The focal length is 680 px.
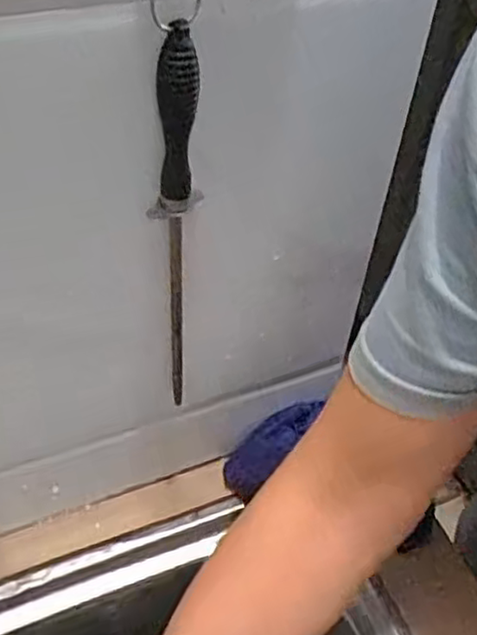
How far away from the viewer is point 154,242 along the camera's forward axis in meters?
0.37

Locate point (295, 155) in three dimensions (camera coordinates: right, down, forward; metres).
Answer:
(0.032, -0.090, 0.369)

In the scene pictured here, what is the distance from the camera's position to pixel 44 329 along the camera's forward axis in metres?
0.37

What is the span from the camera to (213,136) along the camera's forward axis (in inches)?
13.24

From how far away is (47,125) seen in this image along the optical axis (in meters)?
0.30

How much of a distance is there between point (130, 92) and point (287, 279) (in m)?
0.17

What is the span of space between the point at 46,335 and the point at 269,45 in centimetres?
19.6

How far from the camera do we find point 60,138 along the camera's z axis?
12.10 inches

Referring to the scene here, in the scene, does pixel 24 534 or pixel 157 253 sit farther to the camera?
pixel 24 534

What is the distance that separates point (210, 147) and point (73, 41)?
0.09 metres

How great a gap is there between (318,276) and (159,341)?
0.370 feet

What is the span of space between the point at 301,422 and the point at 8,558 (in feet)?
0.78

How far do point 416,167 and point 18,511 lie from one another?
1.196ft

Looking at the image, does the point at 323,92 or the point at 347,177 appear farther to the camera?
the point at 347,177

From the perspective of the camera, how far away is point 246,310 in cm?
44.4

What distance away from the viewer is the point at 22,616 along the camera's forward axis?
1.629 feet

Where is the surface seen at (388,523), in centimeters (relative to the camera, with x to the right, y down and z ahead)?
(7.8, 10.6, 36.5)

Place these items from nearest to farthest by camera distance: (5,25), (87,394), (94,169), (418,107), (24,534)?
(5,25), (94,169), (418,107), (87,394), (24,534)

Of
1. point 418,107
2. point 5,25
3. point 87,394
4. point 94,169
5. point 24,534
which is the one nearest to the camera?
point 5,25

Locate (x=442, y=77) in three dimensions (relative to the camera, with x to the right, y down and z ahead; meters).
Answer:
(0.113, -0.133, 0.365)

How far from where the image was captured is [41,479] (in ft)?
1.58

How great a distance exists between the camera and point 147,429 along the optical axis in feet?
1.61

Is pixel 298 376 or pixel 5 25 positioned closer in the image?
pixel 5 25
